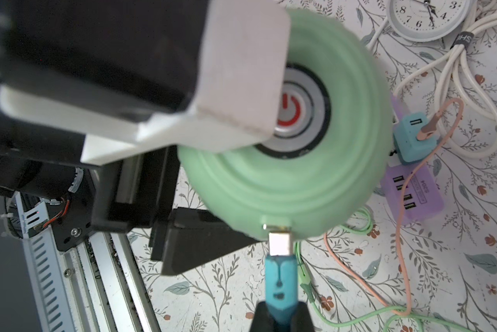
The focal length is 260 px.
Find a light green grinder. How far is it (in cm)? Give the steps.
Pixel: (287, 191)
Edge pixels: (231, 227), (368, 51)
Size in the image = √((368 - 231)² + (227 - 51)²) = 223 px
Actual size ≈ 6.6 cm
Distance = focal length × actual size / size in the image = 260 × 6.6 / 223 = 7.7 cm
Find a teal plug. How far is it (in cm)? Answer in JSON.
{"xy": [279, 284], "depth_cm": 8.2}
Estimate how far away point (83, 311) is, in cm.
34.1
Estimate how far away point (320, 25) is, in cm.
7.9
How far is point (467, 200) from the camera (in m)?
0.318
